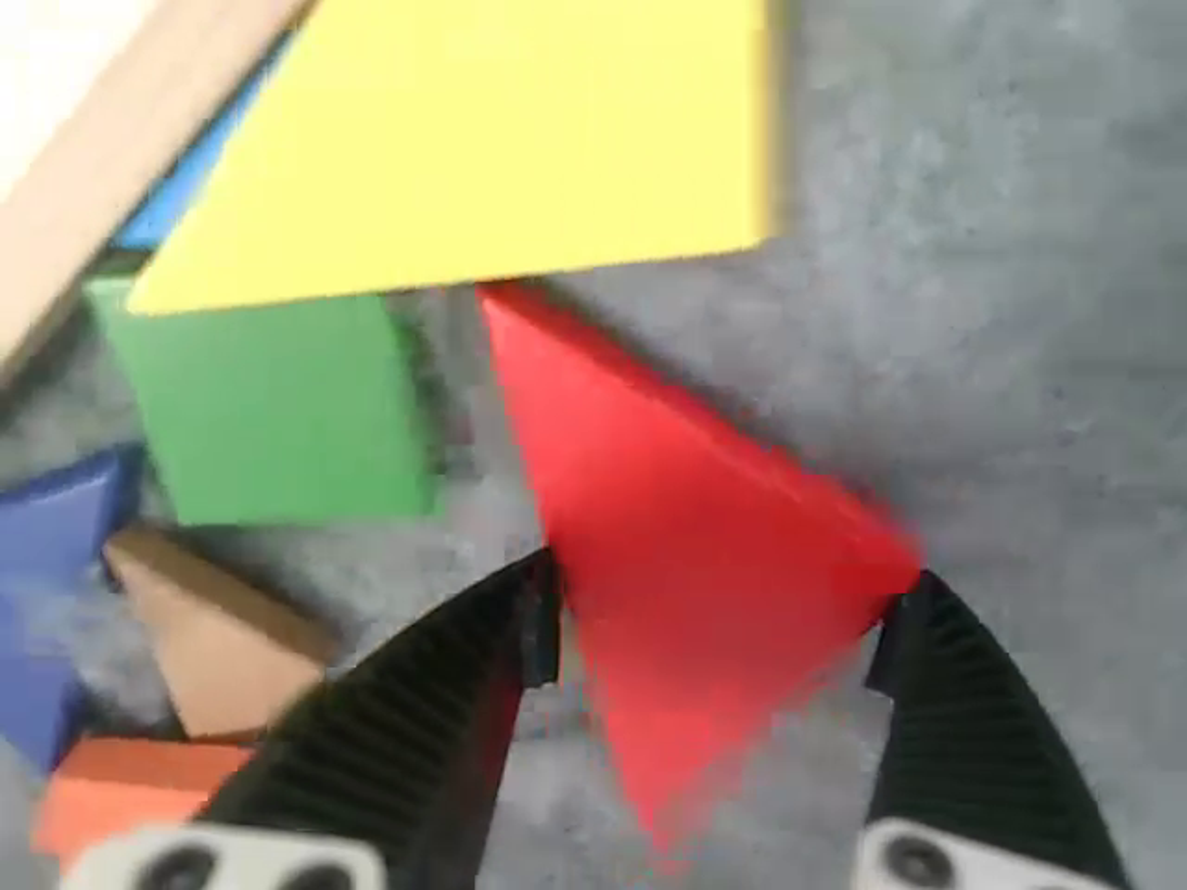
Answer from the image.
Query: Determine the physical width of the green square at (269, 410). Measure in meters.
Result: 0.036 m
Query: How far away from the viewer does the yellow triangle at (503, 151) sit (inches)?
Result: 3.5 in
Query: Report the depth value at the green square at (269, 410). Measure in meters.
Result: 0.107 m
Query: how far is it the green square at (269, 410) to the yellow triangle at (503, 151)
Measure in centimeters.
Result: 4.6 cm
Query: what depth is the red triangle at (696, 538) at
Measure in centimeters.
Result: 10.9 cm
